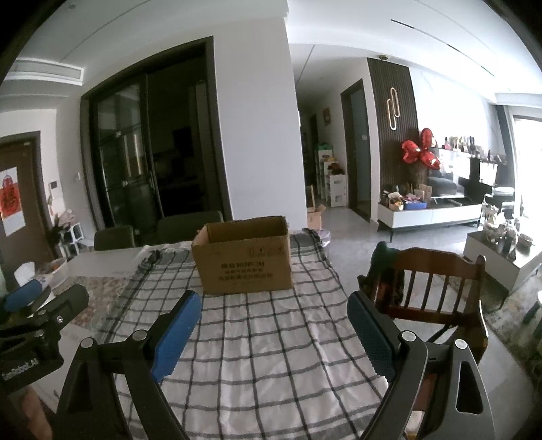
camera distance the spot at (336, 203) minus the spot at (124, 294) (centimeters) ... 312.7
measured depth of the spot at (332, 105) (centimeters) ... 340.8
Euclidean the brown cardboard box @ (244, 259)–the wooden chair @ (435, 261) (centimeters) ... 50.6
nearer the camera, the spot at (371, 178) or the brown cardboard box @ (244, 259) ... brown cardboard box @ (244, 259)
the wooden chair @ (435, 261) depth value (centimeters) ... 44.1
measured depth of the spot at (150, 125) (centimeters) ... 145.3
